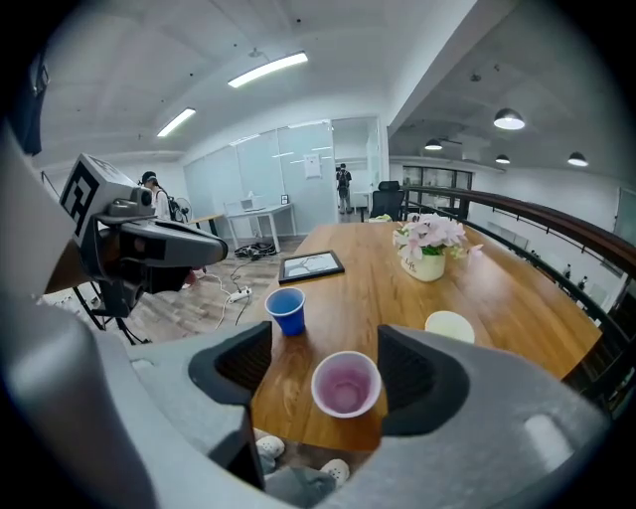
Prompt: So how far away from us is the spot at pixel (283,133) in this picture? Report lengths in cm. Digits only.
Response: 265.3

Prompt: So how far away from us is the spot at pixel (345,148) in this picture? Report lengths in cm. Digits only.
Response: 393.3

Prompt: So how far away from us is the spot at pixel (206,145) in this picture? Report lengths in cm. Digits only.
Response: 293.8

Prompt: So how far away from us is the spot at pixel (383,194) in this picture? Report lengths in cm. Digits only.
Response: 221.7

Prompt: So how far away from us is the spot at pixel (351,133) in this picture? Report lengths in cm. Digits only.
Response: 349.4

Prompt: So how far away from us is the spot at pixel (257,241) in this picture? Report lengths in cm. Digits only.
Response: 339.2

